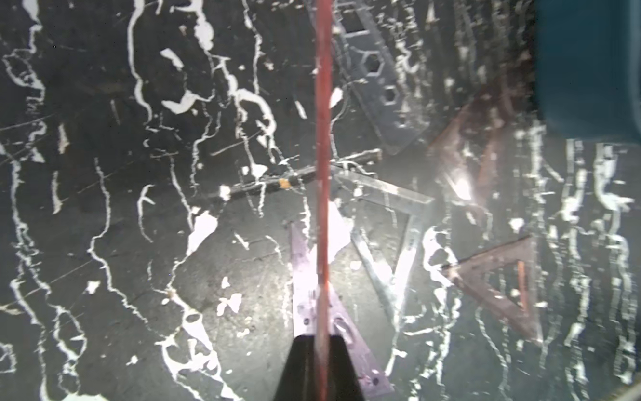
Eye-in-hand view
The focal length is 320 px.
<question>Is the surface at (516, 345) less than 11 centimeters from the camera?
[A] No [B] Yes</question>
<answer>A</answer>
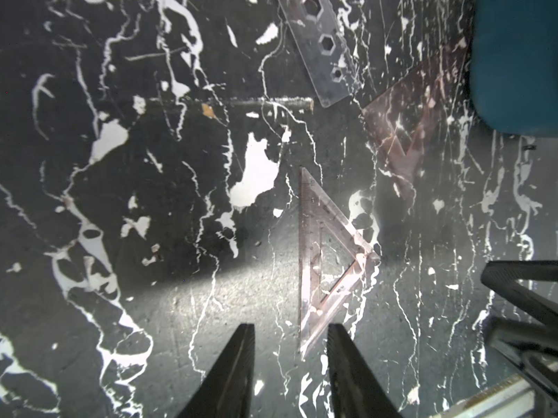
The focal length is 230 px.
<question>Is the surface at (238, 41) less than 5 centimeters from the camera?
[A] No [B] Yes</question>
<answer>A</answer>
